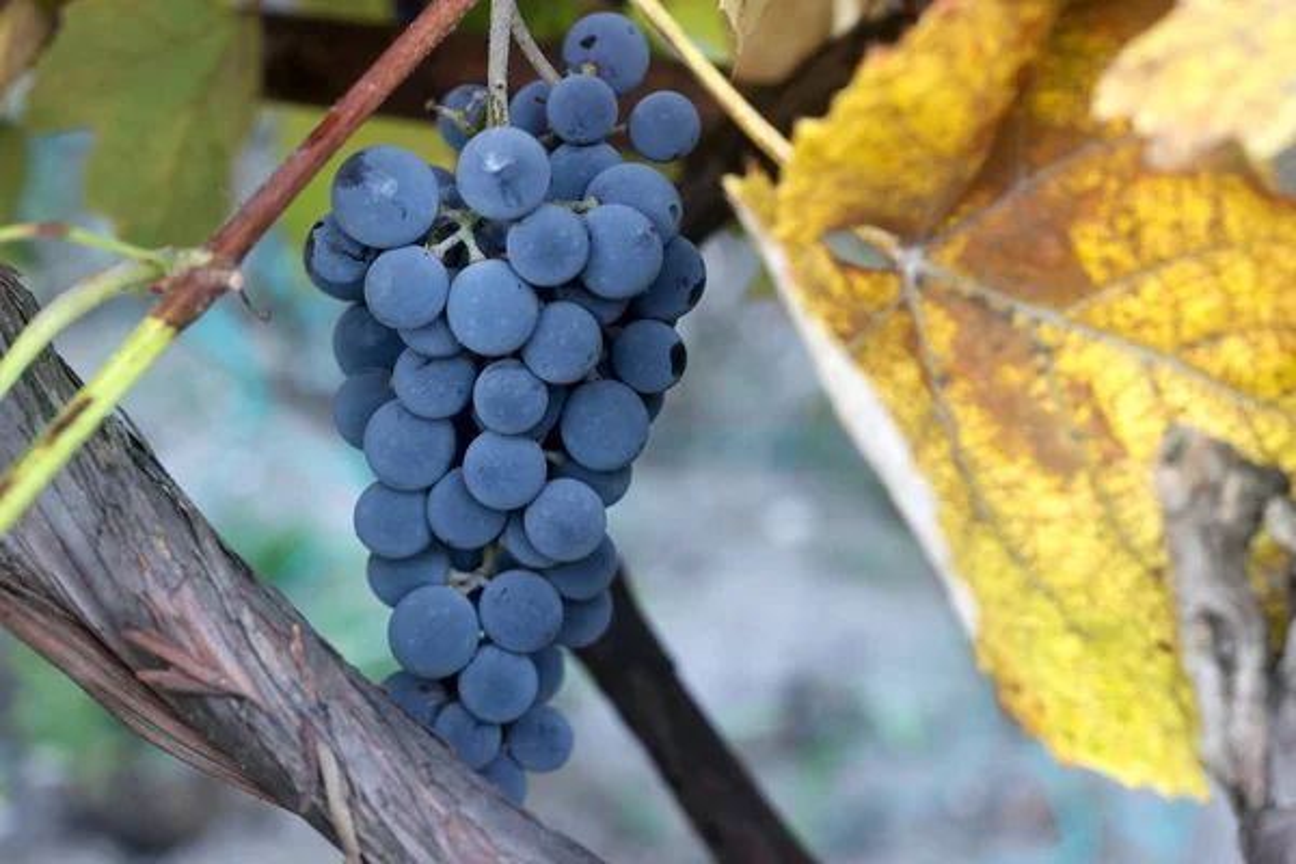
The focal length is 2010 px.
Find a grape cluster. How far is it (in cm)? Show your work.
Position in the image: (506, 383)
Edges: (467, 759), (584, 20)
Apparent size = sqrt((584 - 467)**2 + (759 - 20)**2) = 748 px
Real size ~ 11.9 cm
Distance = focal length * real size / apparent size = 2010 * 11.9 / 748 = 32.0 cm
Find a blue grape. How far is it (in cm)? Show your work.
Position in the image: (385, 197)
Edges: (331, 189), (439, 206)
Apparent size = sqrt((439 - 331)**2 + (206 - 189)**2) = 109 px
Real size ~ 1.6 cm
Distance = focal length * real size / apparent size = 2010 * 1.6 / 109 = 29.5 cm
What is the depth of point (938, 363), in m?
0.32
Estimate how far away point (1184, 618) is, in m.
0.31
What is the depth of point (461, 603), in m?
0.33
